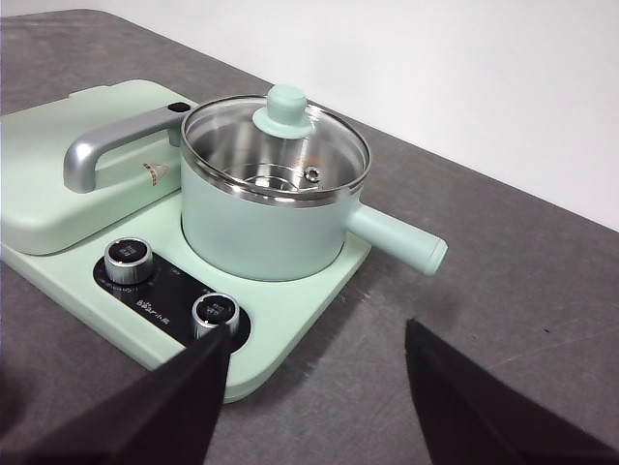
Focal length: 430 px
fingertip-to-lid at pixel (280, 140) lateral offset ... 0.032 m left.
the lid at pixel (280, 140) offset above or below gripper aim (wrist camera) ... 0.008 m up.
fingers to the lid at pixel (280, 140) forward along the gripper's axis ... 0.277 m.
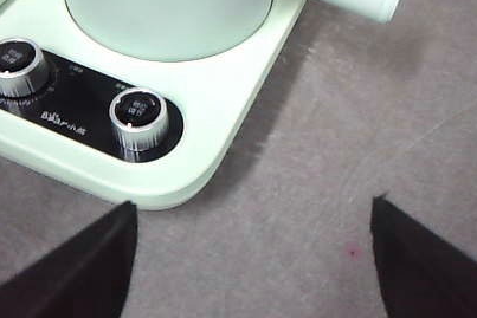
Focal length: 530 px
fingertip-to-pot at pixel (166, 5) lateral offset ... 0.054 m left.
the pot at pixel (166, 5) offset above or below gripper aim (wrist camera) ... 0.002 m up.
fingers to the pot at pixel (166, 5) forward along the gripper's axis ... 0.218 m.
